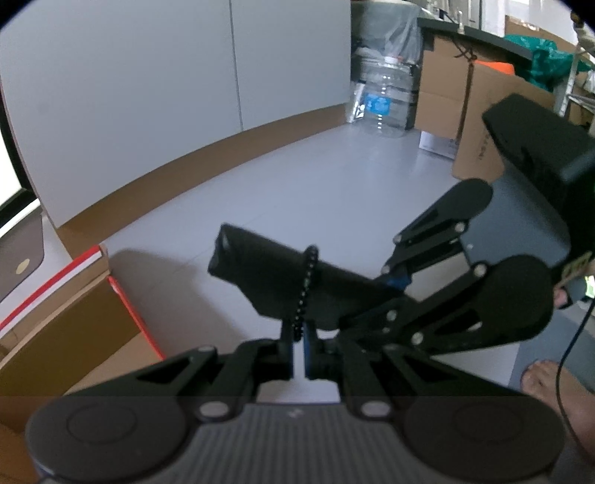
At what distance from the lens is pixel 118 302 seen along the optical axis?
0.889 ft

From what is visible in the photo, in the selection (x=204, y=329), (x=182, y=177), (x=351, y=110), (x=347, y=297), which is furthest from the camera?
(x=351, y=110)

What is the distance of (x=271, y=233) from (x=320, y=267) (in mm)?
309

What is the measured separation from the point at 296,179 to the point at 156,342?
43.5 centimetres

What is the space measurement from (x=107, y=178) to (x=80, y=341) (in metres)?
0.300

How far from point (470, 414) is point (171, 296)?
0.382 m

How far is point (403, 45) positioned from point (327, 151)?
457 millimetres

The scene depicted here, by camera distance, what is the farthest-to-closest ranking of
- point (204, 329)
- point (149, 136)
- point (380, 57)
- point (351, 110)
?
1. point (351, 110)
2. point (380, 57)
3. point (149, 136)
4. point (204, 329)

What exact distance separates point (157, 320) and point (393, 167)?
0.623m

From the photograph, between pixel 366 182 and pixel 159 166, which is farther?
pixel 366 182

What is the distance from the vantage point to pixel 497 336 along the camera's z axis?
8.9cm

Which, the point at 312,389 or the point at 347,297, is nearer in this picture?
the point at 347,297

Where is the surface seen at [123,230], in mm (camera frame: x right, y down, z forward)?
(-351, -57, 470)

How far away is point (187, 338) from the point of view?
1.019ft

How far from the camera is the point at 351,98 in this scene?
2.643 feet

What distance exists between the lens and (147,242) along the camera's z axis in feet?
1.451

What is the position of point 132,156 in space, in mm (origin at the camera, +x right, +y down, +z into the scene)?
(-302, -187, 412)

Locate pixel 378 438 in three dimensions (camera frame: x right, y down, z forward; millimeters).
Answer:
(15, 35, 43)

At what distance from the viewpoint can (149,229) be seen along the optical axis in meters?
0.468

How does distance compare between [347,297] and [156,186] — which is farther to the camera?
[156,186]

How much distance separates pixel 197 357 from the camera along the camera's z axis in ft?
0.253

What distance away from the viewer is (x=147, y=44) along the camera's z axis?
310 mm

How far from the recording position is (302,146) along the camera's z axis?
736 millimetres
